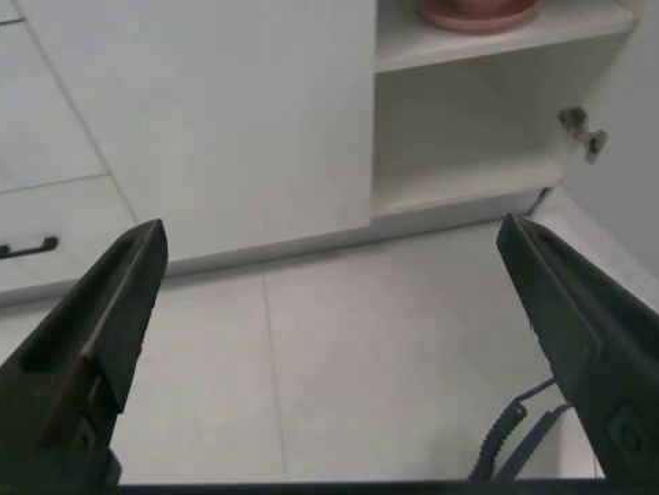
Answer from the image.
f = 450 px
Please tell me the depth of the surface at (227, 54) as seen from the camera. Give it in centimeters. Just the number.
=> 54.5
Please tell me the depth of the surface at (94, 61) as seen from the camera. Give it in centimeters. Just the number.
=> 51.6
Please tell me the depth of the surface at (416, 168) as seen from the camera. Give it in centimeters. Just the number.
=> 89.4
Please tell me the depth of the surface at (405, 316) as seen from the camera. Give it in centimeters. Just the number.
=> 83.8
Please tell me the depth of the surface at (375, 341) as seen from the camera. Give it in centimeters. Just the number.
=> 80.7
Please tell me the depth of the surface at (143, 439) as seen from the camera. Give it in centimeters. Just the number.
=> 71.0
